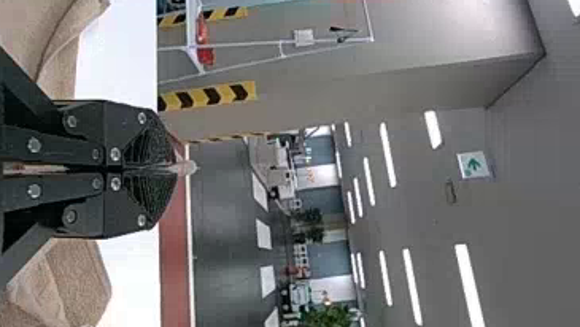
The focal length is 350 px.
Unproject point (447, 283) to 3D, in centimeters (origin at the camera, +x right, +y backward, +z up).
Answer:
(203.2, -440.6, -155.2)

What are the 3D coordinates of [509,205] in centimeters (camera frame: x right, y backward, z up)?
(180.8, -281.2, -34.8)

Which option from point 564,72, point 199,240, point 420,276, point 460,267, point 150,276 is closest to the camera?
point 150,276

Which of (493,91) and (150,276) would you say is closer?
(150,276)

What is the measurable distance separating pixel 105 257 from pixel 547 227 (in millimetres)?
2862

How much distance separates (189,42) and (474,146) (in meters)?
2.71

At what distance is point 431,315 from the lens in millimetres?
5150

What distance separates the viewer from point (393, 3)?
7.838 ft

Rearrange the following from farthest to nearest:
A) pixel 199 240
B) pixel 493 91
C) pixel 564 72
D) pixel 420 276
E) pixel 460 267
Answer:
1. pixel 420 276
2. pixel 460 267
3. pixel 199 240
4. pixel 493 91
5. pixel 564 72

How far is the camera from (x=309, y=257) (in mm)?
12369

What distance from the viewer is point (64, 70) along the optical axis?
38.5 centimetres

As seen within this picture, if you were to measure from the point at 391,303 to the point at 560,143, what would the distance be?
6490 millimetres

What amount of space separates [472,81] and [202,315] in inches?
117.03

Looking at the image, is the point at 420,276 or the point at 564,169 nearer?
the point at 564,169

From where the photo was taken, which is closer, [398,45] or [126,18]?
[126,18]

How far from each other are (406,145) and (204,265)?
3.66 meters

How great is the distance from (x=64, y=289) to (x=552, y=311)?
313.4 centimetres

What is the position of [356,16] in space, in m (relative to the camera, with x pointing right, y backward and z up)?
(0.463, -2.389, 1.018)

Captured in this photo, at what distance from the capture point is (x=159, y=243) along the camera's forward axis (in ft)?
8.04

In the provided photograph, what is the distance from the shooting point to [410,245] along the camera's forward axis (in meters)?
5.87

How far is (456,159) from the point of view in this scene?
369.5 centimetres

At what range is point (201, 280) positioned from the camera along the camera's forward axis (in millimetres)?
3211

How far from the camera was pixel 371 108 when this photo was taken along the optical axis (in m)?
2.76
